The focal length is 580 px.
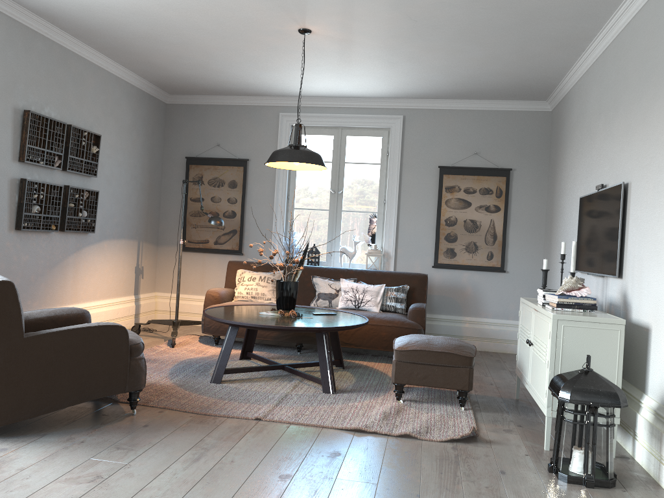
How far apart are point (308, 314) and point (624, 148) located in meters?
2.57

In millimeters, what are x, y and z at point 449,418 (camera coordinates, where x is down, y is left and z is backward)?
(1094, -739, -3629)

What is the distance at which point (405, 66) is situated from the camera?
5.28 m

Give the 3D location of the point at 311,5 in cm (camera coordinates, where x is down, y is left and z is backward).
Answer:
(-169, 14, -405)

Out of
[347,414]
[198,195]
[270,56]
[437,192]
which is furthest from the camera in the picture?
[198,195]

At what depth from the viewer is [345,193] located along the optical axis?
6651 mm

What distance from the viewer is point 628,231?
357cm

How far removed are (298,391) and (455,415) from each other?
1092 millimetres

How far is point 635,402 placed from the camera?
323cm

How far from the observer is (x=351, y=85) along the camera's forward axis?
238 inches

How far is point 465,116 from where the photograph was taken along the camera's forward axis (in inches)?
251

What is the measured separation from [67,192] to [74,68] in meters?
1.13

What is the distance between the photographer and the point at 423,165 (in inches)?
254

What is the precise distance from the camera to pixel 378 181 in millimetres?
6586

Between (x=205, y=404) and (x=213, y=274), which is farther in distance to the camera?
(x=213, y=274)

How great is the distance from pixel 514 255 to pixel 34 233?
4.72m

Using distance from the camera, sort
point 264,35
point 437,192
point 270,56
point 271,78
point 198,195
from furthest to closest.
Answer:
point 198,195 > point 437,192 > point 271,78 > point 270,56 > point 264,35

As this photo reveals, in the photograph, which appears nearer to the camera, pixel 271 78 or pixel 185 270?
pixel 271 78

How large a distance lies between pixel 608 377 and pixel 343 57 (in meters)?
3.42

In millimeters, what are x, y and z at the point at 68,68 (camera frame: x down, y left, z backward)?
(-1571, 2342, -5109)

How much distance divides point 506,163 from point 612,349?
11.6 ft

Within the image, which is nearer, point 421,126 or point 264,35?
point 264,35

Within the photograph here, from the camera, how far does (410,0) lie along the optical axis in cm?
387
